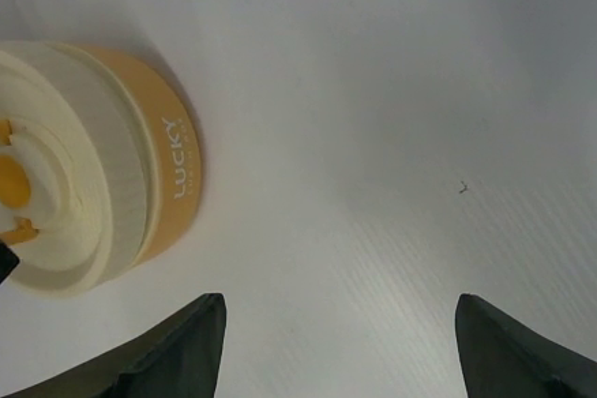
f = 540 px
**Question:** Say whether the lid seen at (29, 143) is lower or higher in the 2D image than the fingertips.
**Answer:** higher

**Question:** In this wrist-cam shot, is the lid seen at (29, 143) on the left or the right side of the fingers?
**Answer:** left

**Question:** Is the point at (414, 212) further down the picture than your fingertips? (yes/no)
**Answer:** no

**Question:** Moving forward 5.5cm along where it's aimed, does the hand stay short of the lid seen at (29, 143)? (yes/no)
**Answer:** yes

